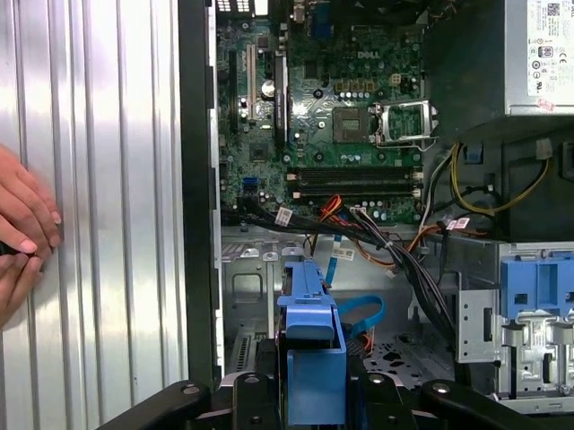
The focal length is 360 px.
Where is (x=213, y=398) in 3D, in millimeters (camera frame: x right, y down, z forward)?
(-22, 55, 109)

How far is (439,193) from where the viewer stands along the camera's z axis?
17.29 inches

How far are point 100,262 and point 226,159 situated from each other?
0.658ft

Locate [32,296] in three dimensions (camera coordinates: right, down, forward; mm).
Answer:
(-309, 95, 432)

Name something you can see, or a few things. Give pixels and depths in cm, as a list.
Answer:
- grey cage floor (395, 354): 40.8 cm
- blue carrier (309, 350): 12.5 cm

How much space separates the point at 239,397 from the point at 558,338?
1.025 feet

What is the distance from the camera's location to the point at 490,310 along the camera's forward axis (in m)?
0.289

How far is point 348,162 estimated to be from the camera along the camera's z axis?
424mm

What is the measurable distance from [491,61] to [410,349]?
310 millimetres

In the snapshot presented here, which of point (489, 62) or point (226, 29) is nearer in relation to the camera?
point (489, 62)

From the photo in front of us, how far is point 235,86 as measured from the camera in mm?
409

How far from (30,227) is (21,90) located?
17.2 cm

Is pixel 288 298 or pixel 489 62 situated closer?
pixel 288 298

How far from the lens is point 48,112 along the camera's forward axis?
1.390ft

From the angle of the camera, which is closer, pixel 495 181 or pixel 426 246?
pixel 426 246

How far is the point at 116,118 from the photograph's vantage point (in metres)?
0.428

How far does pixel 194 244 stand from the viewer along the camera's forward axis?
0.863 feet

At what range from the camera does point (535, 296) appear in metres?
0.281
